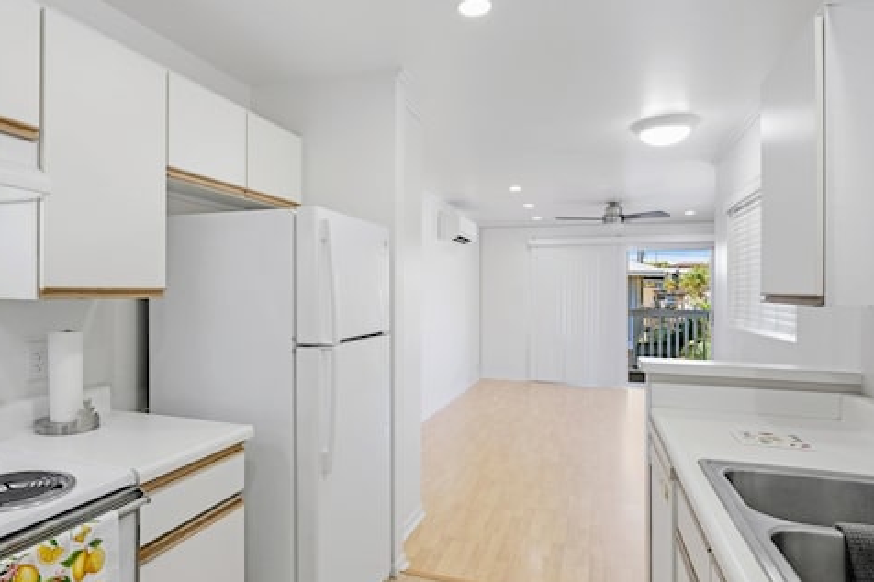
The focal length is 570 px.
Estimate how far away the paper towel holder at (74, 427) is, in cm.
186.4
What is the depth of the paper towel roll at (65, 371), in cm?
183.4
